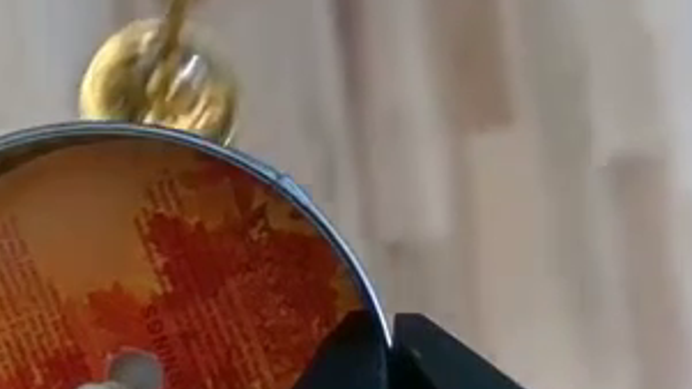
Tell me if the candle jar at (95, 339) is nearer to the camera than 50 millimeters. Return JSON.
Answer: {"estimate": false}
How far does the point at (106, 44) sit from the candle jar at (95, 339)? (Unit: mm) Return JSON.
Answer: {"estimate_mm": 225}
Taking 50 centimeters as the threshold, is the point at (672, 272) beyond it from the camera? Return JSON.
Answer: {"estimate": false}
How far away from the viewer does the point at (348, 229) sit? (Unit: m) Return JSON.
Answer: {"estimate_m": 0.337}
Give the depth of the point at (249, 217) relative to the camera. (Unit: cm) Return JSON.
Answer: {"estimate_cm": 11.7}
